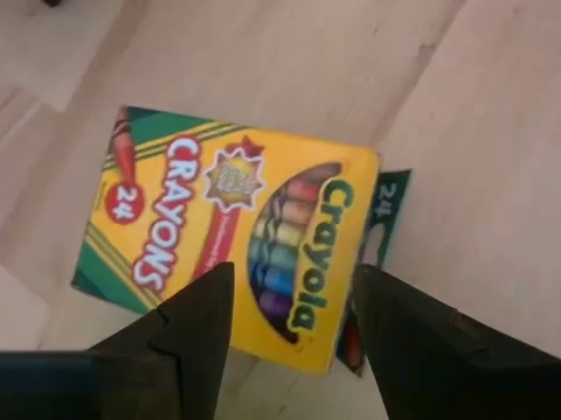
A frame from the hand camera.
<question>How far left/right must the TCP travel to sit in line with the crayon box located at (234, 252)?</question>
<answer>0.8 inches to the left</answer>
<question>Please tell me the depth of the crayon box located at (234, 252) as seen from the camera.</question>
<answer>4.6 inches</answer>
